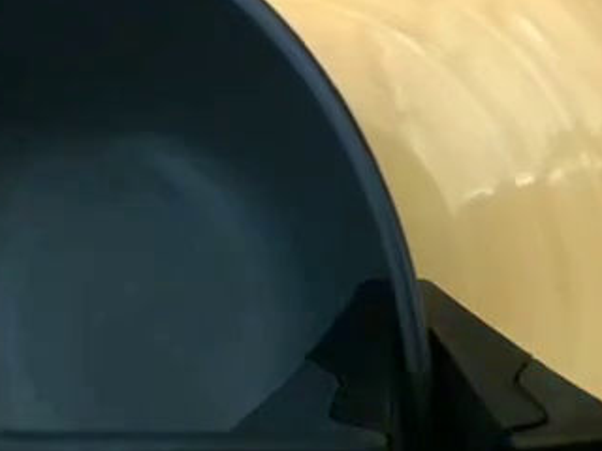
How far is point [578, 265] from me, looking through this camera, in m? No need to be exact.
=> roughly 0.13 m
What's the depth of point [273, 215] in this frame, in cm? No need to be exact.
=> roughly 13 cm
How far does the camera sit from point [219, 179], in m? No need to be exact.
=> roughly 0.14 m
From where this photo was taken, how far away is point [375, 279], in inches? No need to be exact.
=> roughly 4 in
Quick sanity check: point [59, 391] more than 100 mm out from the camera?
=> yes
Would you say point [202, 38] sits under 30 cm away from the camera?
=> yes
